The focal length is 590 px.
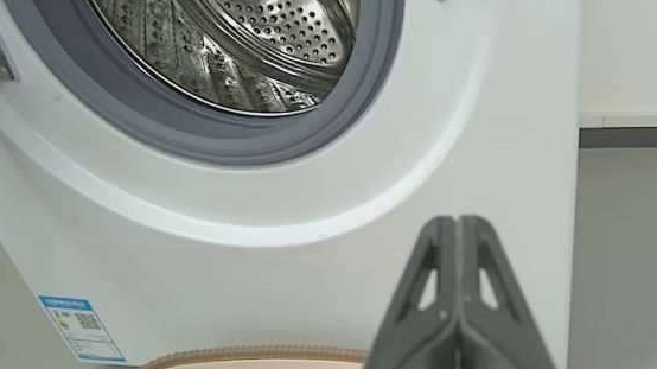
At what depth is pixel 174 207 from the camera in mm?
622

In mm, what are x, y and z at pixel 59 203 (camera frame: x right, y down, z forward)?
(-264, 19, 646)

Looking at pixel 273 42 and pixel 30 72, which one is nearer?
pixel 30 72

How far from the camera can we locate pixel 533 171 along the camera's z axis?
0.460 metres

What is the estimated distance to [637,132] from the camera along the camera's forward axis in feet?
3.256

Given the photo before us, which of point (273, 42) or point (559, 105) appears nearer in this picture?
point (559, 105)

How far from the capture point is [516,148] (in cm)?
45.4

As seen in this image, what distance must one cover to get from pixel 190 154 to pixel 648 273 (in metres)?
0.614

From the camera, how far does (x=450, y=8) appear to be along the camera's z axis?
16.86 inches

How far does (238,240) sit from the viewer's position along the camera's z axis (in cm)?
60.4

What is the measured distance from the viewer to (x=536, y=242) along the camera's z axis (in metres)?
0.499

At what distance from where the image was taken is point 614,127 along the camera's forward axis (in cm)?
100.5

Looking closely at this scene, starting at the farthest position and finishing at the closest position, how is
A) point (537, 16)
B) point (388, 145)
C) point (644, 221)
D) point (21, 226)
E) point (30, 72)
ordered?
1. point (644, 221)
2. point (21, 226)
3. point (30, 72)
4. point (388, 145)
5. point (537, 16)

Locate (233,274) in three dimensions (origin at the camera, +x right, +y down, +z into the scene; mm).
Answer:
(-96, 92, 630)

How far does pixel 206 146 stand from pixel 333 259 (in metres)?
0.157

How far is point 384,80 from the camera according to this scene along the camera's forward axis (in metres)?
0.481

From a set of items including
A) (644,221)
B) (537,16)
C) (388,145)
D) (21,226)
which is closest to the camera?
(537,16)

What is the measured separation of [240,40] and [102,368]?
0.475 metres

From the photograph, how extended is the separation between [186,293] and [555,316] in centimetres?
39.0

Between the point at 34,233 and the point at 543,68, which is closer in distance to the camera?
the point at 543,68

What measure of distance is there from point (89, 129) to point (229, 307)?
22.5cm

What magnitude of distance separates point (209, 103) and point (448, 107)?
0.896 ft

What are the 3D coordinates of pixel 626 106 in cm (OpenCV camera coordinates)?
(52.7, -14.3, 97.6)
